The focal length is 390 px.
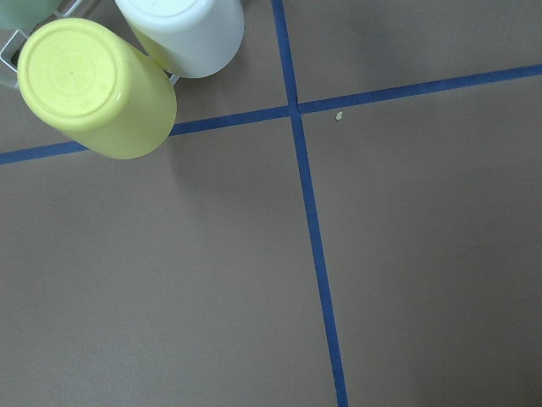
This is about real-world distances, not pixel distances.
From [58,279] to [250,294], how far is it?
17.5cm

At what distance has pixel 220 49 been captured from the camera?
25.2 centimetres

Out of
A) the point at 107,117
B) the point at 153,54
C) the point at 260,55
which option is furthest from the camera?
the point at 260,55

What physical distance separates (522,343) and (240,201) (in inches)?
11.81

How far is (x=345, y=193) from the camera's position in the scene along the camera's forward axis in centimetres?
36.3

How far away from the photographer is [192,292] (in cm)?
36.4

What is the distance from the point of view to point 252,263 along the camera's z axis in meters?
0.36

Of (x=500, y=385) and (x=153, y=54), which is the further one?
(x=500, y=385)

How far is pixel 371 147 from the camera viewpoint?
362 millimetres

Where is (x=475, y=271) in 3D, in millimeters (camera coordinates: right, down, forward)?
(192, 62, 370)

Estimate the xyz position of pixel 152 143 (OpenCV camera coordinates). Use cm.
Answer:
(-8.1, -4.2, 26.8)

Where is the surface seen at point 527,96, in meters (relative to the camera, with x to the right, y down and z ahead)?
(0.237, -0.101, 0.363)

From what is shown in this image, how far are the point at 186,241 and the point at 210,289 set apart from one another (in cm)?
5.0

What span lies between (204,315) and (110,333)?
88 millimetres

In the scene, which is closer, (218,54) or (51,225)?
(218,54)

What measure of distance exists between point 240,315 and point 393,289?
0.476ft

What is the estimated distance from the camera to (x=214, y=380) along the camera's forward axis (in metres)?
0.37

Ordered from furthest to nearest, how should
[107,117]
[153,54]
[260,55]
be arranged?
1. [260,55]
2. [153,54]
3. [107,117]

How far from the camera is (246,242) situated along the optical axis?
363mm

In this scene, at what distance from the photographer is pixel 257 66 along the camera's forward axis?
0.35 m

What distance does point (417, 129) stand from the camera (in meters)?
0.36

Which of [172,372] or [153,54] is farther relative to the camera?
[172,372]

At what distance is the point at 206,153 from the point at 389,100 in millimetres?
174
